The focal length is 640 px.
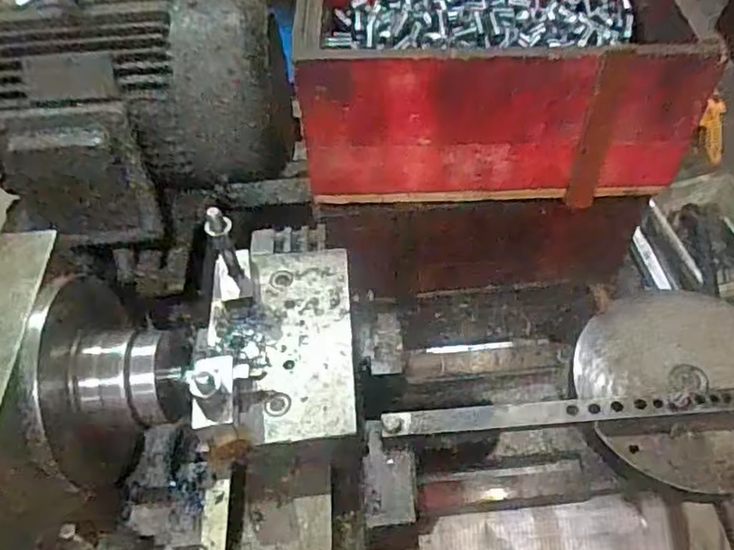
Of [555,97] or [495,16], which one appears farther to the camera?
[495,16]

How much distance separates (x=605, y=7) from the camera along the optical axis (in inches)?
26.61

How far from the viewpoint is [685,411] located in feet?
1.59

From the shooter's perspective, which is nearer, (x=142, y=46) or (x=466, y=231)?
(x=142, y=46)

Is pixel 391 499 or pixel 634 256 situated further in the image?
pixel 634 256

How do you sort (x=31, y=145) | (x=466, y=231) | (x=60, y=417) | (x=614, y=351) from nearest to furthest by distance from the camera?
(x=60, y=417)
(x=614, y=351)
(x=31, y=145)
(x=466, y=231)

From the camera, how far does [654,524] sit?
53.7 cm

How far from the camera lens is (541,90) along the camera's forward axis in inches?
21.30

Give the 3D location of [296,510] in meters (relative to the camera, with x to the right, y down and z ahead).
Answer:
(-0.051, 0.173, 0.460)

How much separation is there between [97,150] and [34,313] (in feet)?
0.80

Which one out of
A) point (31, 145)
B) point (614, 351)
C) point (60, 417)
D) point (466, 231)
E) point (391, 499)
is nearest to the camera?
point (60, 417)

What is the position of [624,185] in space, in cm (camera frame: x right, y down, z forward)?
(25.2, -8.7, 61.3)

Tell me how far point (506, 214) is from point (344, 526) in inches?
15.66

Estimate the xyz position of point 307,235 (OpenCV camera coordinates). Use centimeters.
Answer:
(-5.4, -3.6, 61.0)

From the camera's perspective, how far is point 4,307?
0.42 meters

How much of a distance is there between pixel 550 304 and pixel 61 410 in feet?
1.76

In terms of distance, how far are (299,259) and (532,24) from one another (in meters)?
0.33

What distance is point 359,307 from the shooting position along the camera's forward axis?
0.58 metres

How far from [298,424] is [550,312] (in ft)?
1.32

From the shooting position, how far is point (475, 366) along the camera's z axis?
572mm

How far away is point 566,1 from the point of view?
69.3cm

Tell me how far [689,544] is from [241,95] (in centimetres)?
60.2

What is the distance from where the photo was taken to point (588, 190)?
61.4cm
